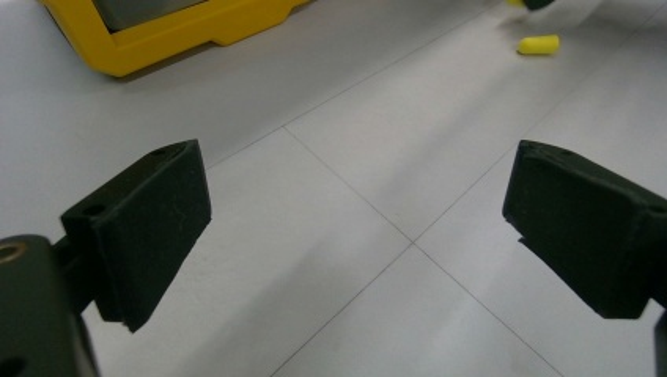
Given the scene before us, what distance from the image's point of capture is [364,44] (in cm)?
23.4

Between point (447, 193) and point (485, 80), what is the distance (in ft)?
0.327

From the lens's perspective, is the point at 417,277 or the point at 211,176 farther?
the point at 211,176

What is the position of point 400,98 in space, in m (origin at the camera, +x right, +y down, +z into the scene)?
(0.040, -0.054, 0.204)

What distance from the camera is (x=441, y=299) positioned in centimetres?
13.5

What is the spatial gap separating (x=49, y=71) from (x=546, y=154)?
0.257 metres

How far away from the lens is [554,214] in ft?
0.251

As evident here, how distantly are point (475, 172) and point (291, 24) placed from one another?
16.6 centimetres

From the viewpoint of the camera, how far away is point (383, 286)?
13.7 centimetres

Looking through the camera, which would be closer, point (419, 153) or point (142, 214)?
point (142, 214)

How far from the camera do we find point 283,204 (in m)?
0.156

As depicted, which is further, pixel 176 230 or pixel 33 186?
pixel 33 186

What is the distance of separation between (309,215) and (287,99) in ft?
0.260

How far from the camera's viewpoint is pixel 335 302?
13.2 centimetres

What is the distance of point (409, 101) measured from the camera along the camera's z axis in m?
0.204

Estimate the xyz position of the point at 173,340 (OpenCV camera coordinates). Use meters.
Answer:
(-0.057, 0.054, 0.120)

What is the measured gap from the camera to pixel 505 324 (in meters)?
0.130
